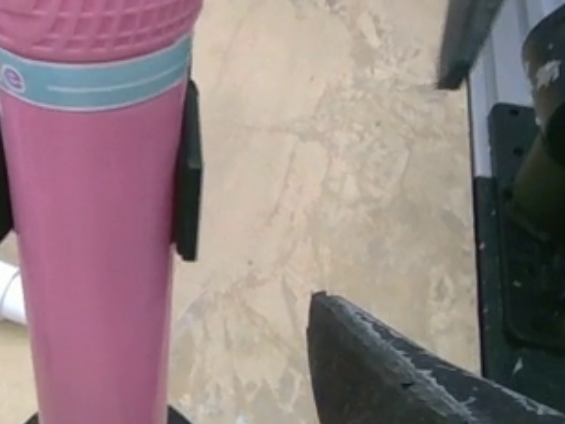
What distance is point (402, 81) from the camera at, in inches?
Around 24.3 inches
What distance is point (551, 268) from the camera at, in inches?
Around 19.7 inches
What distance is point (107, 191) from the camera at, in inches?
Around 5.2 inches
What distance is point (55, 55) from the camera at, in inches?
Around 4.4 inches
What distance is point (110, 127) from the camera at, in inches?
Around 4.9 inches
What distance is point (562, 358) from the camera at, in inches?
Around 18.5 inches
